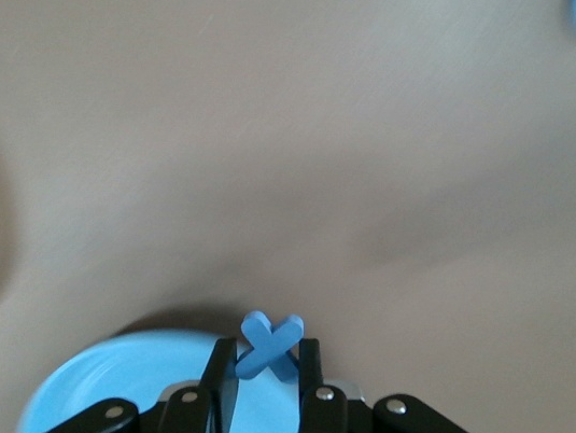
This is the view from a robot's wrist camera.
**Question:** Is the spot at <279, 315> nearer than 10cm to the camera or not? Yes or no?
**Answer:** no

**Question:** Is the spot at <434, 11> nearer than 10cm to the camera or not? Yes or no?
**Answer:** no

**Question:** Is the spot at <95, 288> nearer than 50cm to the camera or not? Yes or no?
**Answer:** yes

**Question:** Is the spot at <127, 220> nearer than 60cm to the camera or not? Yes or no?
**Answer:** yes

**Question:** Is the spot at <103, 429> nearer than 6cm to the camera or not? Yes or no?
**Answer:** no

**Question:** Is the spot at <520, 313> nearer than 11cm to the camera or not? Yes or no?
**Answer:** no

